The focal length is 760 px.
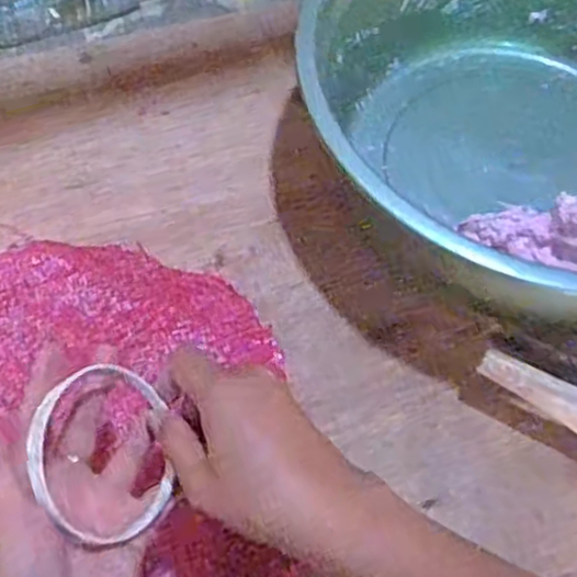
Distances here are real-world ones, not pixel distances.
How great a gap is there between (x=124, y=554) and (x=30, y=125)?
0.443 meters

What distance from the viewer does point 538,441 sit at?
605 millimetres

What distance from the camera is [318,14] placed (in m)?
0.585

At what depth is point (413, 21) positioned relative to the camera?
2.415 feet

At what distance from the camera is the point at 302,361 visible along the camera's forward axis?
0.632 m

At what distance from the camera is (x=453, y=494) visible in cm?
59.7

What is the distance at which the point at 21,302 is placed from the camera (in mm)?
635

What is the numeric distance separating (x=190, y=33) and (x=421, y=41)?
24.5 centimetres

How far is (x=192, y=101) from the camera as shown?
756 mm

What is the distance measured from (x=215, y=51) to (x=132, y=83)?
9.7cm

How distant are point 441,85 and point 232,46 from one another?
0.227 m

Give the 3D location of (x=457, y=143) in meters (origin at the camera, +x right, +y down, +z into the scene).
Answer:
(0.173, -0.150, 0.756)

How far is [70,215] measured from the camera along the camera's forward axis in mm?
670

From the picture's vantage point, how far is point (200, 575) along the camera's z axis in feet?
1.805

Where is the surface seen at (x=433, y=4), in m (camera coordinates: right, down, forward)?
(0.148, -0.289, 0.733)

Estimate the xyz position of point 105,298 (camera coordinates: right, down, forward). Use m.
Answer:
(-0.149, 0.004, 0.642)

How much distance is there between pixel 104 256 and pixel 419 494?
0.315 meters
